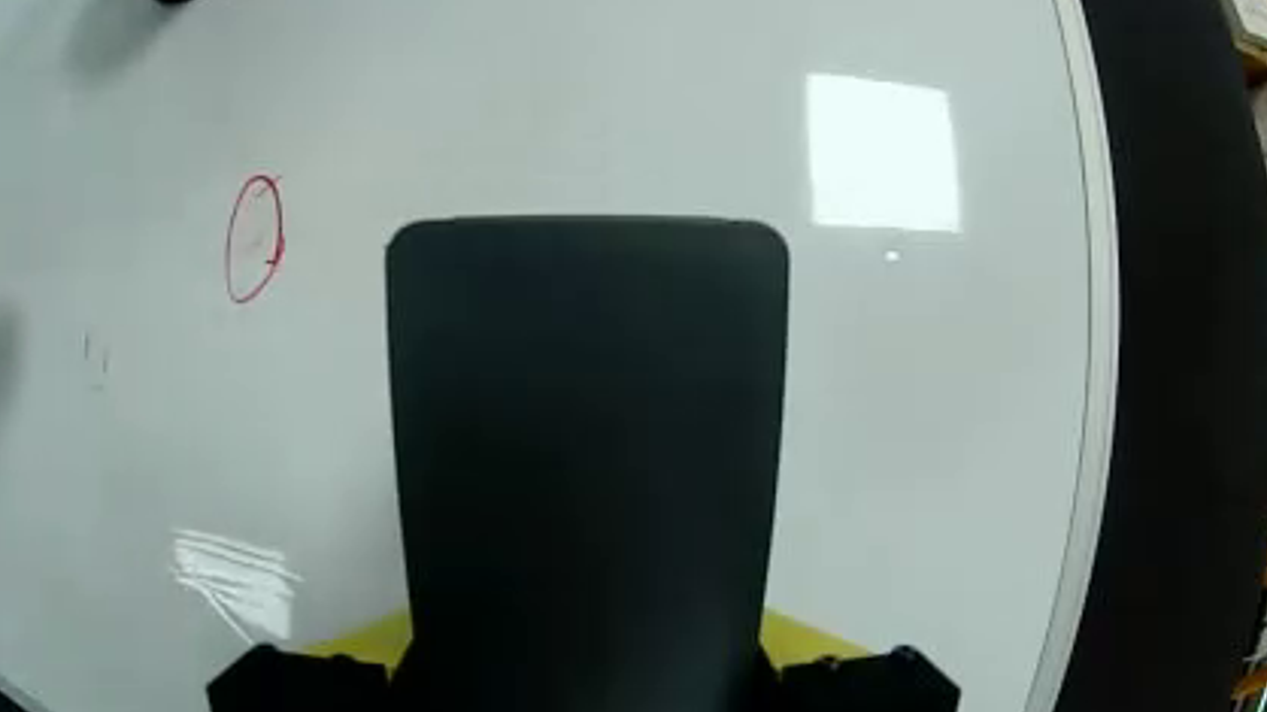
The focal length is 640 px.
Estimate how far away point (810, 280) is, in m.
0.204
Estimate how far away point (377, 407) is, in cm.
22.3
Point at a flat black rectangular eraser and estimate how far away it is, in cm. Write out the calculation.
Location: (589, 468)
Opposite edges: (404, 546), (768, 546)
Size in the image = 768 − 404 = 364 px
Real size ≈ 4.9 cm
Depth = focal length × real size / size in the image = 640 × 4.9 / 364 = 8.6 cm
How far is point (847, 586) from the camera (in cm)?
20.1
